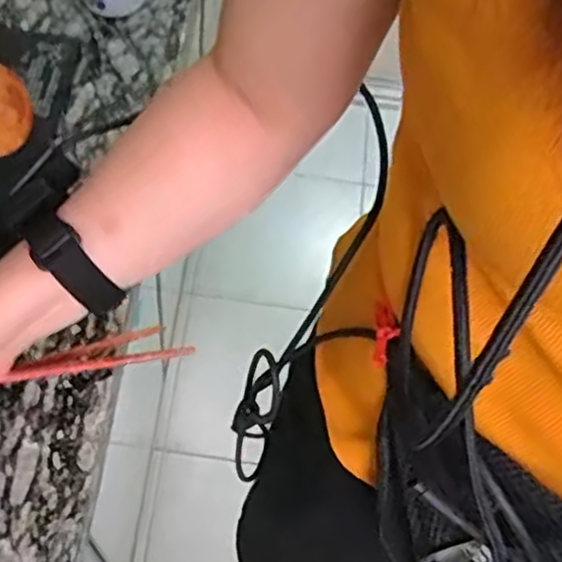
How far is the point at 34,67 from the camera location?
62.9 centimetres

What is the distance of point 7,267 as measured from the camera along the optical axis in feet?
1.25

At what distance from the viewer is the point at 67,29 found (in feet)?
2.20

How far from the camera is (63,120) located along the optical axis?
61.4 cm

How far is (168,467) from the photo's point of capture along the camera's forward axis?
1254 mm

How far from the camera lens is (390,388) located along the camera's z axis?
384 mm

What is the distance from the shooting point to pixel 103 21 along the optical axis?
677 millimetres
